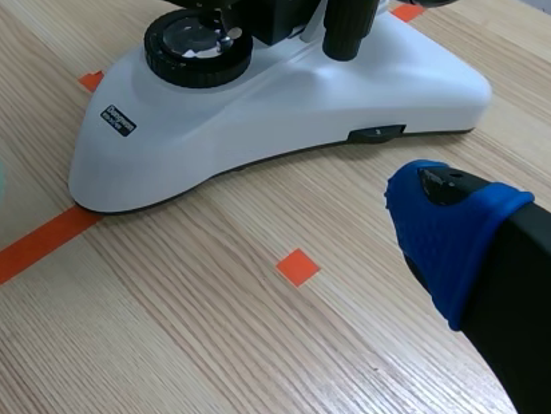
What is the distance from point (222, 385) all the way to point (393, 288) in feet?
0.385

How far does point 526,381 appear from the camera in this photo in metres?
0.088

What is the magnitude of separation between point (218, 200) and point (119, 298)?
9.0 cm

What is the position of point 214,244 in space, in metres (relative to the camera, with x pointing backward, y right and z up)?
(-0.326, -0.038, -0.023)

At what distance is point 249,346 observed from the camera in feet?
0.959

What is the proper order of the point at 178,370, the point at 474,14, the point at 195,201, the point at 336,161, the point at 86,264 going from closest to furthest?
1. the point at 178,370
2. the point at 86,264
3. the point at 195,201
4. the point at 336,161
5. the point at 474,14

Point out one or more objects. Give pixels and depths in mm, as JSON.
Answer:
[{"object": "microscope", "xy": [292, 105], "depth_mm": 327}]

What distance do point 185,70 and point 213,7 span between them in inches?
4.27

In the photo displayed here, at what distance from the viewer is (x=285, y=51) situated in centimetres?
33.1

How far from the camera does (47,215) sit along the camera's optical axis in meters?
0.321

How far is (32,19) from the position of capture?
0.429 m

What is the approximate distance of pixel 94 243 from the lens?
31.5 cm

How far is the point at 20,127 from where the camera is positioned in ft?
1.176

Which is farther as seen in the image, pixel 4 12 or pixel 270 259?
pixel 4 12

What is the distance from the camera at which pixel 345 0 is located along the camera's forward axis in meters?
0.276

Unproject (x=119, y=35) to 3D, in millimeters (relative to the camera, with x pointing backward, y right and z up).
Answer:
(-429, -133, 146)

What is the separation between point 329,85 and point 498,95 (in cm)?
18.2

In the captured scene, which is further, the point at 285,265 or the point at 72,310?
the point at 285,265
